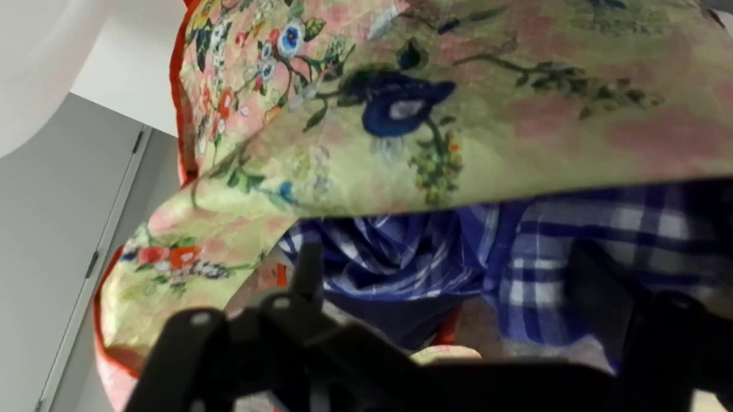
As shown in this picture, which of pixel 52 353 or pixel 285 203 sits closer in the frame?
pixel 285 203

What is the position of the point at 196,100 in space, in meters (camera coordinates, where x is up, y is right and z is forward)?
(0.076, -0.122, 0.323)

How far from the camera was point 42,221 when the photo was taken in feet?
6.978

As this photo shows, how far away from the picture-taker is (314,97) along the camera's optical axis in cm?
15.8

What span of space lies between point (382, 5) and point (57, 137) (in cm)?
253.4

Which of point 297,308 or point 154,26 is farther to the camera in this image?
point 154,26

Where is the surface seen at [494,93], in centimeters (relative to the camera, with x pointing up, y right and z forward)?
(3.0, 3.4, 12.1)

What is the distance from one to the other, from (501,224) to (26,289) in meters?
2.517

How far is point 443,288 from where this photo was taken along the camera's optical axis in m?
0.289

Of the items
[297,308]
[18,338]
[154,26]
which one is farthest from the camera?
[18,338]

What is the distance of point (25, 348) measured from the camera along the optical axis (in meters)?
2.055

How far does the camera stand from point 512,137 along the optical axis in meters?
0.112

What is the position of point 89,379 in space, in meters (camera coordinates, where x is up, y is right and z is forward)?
(-0.853, -1.361, 2.207)

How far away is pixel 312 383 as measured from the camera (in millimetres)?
96

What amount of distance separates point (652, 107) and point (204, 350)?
0.112 metres

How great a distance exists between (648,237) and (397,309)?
30.4cm

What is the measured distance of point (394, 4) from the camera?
168mm

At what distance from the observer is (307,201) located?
144 millimetres

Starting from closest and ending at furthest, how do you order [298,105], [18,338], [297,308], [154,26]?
[297,308] < [298,105] < [154,26] < [18,338]

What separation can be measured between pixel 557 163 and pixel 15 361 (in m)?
2.622

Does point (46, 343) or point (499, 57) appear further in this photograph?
point (46, 343)

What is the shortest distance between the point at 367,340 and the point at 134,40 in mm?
538

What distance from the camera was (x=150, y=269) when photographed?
0.212 meters
